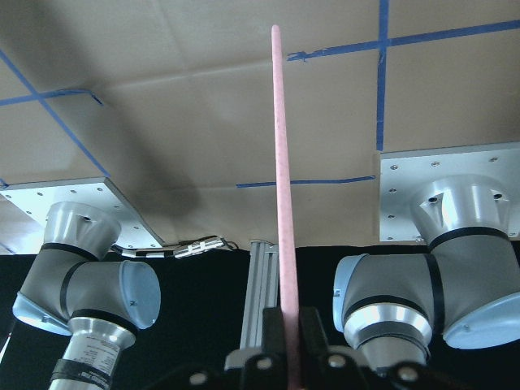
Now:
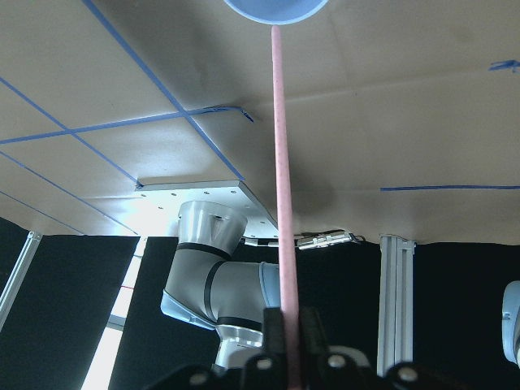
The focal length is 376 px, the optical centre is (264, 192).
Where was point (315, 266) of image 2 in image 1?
[192, 274]
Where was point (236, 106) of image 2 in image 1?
[85, 89]
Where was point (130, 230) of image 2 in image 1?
[3, 246]
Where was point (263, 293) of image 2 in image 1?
[120, 286]
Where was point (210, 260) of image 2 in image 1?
[71, 260]
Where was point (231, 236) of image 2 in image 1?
[102, 241]
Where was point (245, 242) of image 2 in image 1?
[122, 253]
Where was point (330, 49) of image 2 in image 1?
[157, 33]
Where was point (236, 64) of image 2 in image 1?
[78, 43]
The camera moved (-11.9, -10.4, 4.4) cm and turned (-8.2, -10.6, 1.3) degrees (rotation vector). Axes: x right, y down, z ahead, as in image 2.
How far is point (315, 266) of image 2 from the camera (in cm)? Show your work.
In image 1: (192, 274)
Lens distortion: small
Corrected for the turn = (192, 274) rotated by (8.2, 10.6, -1.3) degrees = (264, 219)
Disparity in x = 264 - 315 = -51 px
Pixels from centre = 264 - 264 = 0 px
Depth = (focal length × move right - pixels from centre × move ahead) / disparity = (376 × (-11.9) - 0 × 4.4) / (-51) = (-4474.4 - 0) / (-51) = -4474.4 / (-51) = 87.7 cm
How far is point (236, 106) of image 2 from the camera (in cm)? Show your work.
In image 1: (85, 89)
Lens distortion: small
Corrected for the turn = (85, 89) rotated by (8.2, 10.6, -1.3) degrees = (155, 41)
Disparity in x = 155 - 236 = -81 px
Pixels from centre = 155 - 264 = -109 px
Depth = (focal length × move right - pixels from centre × move ahead) / disparity = (376 × (-11.9) - (-109) × 4.4) / (-81) = (-4474.4 - (-479.6)) / (-81) = -3994.8 / (-81) = 49.3 cm
